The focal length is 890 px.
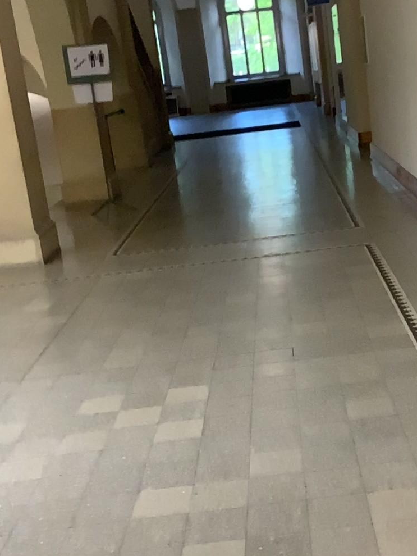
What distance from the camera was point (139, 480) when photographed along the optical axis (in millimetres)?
3342

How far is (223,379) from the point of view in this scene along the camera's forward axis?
424 centimetres

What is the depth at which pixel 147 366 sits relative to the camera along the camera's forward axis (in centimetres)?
454

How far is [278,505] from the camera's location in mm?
3011

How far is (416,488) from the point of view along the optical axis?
2977 mm

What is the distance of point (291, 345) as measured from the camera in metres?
4.59

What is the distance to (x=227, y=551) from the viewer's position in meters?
2.78

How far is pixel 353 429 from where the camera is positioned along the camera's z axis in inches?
138

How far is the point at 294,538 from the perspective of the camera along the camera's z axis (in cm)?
279

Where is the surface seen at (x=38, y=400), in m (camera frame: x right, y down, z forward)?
(-0.79, 0.57, 4.27)
